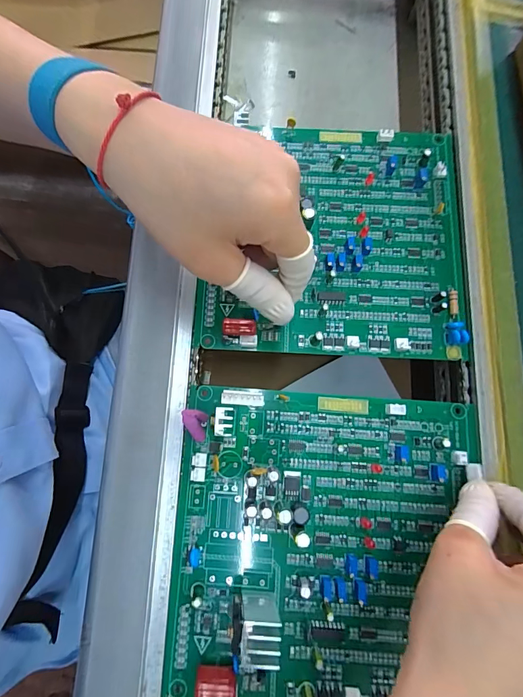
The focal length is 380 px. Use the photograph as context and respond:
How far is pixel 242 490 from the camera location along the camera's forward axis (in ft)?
0.792

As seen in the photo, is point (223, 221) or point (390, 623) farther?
point (390, 623)

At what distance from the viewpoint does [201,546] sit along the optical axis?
235 mm

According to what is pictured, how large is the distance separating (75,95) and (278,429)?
20.9cm

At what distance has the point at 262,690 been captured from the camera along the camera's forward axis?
0.224 metres

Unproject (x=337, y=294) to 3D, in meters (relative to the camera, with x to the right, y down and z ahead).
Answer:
(0.053, -0.038, 0.267)

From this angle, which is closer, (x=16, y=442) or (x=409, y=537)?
(x=16, y=442)

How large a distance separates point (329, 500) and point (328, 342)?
0.101 meters

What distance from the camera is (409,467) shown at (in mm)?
251

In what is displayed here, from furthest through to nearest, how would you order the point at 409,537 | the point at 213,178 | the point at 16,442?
the point at 409,537, the point at 16,442, the point at 213,178

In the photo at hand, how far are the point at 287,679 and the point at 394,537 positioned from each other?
10.1 centimetres

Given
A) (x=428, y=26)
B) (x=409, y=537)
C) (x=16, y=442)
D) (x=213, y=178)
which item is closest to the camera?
(x=213, y=178)

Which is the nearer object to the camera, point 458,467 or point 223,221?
point 223,221

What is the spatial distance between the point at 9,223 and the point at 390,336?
641 mm

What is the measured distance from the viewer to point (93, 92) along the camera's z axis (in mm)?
152

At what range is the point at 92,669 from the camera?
0.706 ft

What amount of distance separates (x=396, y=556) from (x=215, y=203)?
230mm

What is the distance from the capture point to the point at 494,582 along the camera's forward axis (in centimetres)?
17.1

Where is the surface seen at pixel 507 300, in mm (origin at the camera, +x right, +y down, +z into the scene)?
(164, -33, 260)

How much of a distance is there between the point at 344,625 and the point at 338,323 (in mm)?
185

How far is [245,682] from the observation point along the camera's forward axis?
0.226 metres

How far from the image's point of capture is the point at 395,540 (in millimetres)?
241

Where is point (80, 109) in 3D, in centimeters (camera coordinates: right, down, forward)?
(-7.8, -10.3, 15.4)
